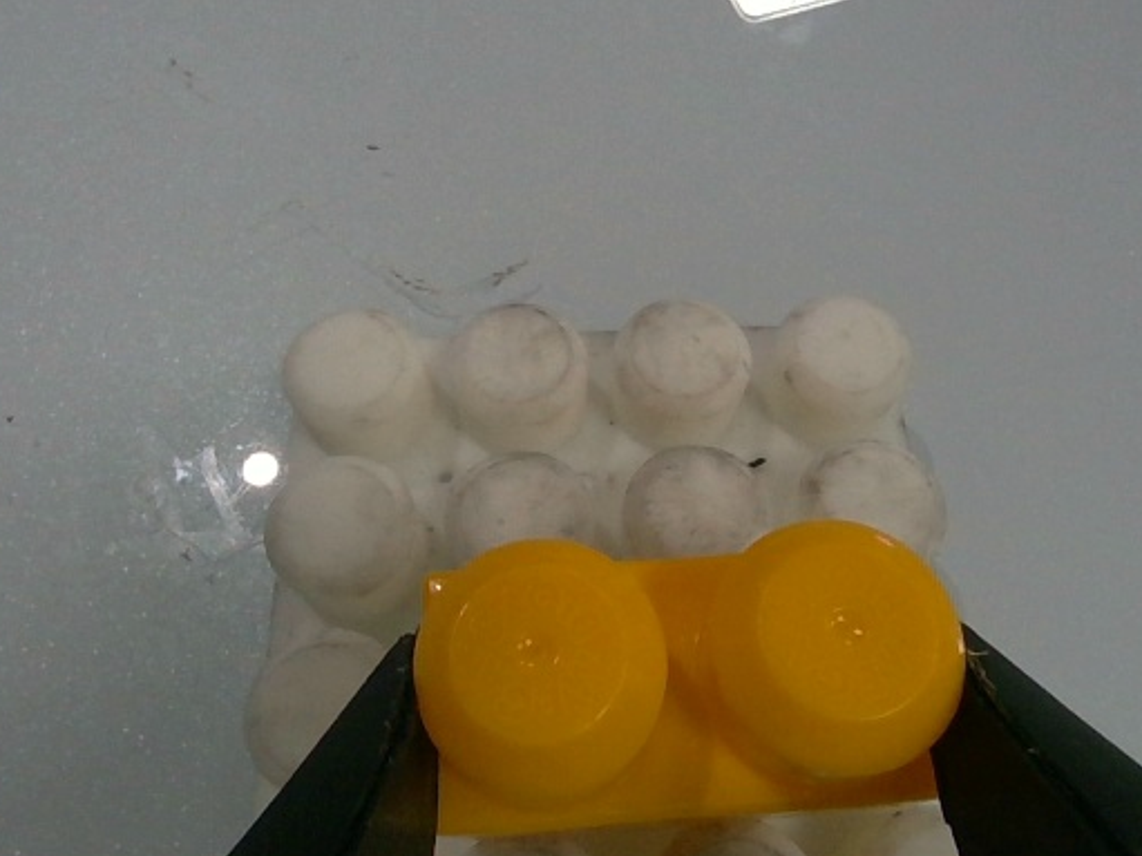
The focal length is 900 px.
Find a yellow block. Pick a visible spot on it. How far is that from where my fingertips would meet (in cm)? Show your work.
Where the fingertips would meet: pixel (652, 625), depth ≈ 10.2 cm
Yellow block: pixel (781, 676), depth ≈ 8.2 cm
Ahead = object depth - fingertip depth = 8.2 - 10.2 = -2.0 cm
Right of the fingertips ≈ 1.0 cm
Down from the fingertips ≈ 0.1 cm
Straight-line distance = √(ahead² + right² + down²) = √((-2.0)² + 1.0² + 0.1²) = 2.2 cm
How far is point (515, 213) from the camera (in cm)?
21.4
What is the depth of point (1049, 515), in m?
0.18
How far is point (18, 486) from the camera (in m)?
0.18
